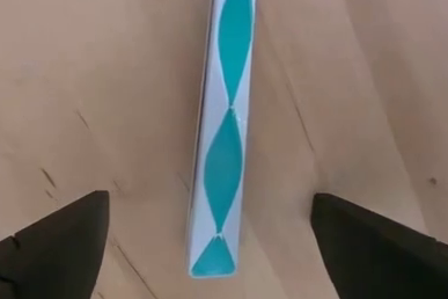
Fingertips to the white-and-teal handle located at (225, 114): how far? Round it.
3 cm
